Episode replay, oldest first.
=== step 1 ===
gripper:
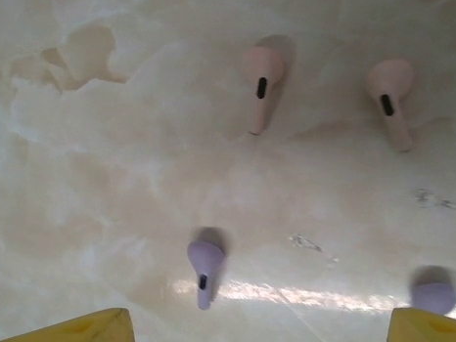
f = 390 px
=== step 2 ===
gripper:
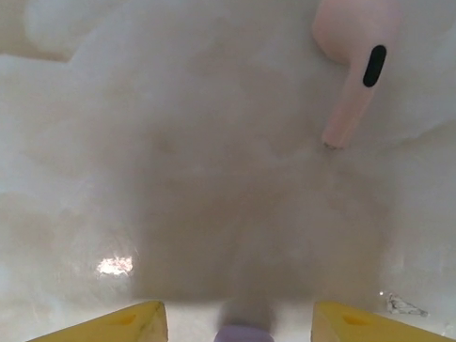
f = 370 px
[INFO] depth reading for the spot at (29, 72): 8.9 centimeters.
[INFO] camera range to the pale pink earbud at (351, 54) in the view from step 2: 7.4 centimeters.
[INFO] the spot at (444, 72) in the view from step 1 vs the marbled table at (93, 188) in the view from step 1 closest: The spot at (444, 72) in the view from step 1.
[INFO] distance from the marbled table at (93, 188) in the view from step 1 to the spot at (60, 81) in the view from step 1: 5.3 centimeters.
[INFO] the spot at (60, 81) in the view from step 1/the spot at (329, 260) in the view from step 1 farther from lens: The spot at (60, 81) in the view from step 1.
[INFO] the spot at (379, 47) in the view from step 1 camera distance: 13.8 centimeters.
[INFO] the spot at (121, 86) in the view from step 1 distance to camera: 17.7 centimeters.
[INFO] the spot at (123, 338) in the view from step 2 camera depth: 7.1 centimeters.
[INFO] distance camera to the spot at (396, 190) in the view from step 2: 8.9 centimeters.
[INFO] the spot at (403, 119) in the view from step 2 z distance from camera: 8.4 centimeters.
